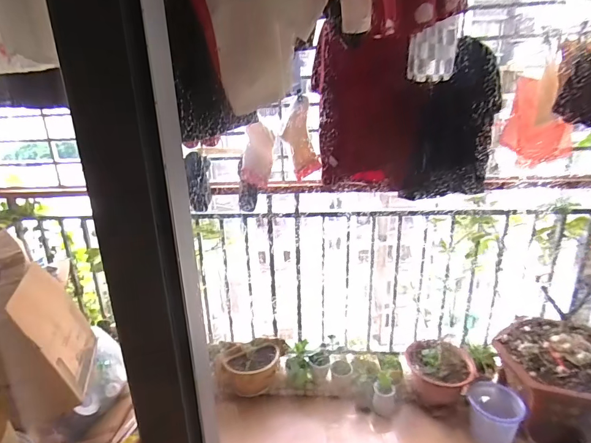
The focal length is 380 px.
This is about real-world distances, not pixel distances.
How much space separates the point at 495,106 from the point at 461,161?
274mm

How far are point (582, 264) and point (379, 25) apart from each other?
1.75 meters

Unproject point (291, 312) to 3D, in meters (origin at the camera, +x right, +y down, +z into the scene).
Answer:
(-0.026, 0.493, 2.074)

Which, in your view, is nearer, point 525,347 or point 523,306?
point 525,347

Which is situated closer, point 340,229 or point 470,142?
point 470,142

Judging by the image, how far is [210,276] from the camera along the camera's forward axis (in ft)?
6.96

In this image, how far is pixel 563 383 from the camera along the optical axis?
5.213 feet

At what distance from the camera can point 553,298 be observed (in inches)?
78.35

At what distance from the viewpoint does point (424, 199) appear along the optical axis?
75.27 inches

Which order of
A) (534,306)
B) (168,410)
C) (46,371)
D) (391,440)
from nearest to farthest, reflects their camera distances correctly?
1. (168,410)
2. (46,371)
3. (391,440)
4. (534,306)

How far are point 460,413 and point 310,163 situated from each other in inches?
53.73

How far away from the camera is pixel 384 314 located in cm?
206.2

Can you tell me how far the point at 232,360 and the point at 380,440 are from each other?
0.82 metres

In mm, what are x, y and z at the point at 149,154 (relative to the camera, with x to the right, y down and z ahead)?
(-95, -43, 242)

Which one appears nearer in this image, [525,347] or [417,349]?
[525,347]

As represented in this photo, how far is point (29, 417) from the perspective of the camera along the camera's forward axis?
1194mm

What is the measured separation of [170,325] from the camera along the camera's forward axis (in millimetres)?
283

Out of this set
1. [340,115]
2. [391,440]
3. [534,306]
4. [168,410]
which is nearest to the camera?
[168,410]

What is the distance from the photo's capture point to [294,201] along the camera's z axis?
6.190 feet

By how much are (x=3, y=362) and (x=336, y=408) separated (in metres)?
1.50

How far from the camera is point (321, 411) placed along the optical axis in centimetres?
198.7

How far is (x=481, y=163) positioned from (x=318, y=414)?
145.9 cm

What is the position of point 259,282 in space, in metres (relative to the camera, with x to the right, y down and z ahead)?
(-0.193, 0.330, 2.045)
